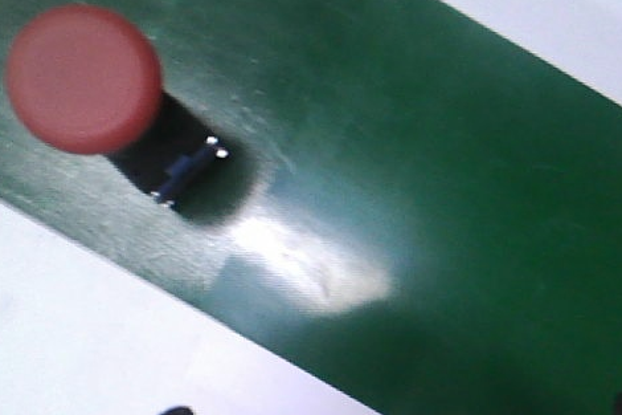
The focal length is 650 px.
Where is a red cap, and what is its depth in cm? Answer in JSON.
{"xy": [82, 70], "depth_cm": 14.1}
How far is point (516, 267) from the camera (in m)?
0.243
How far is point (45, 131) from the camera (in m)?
0.141
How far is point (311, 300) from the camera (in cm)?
23.7
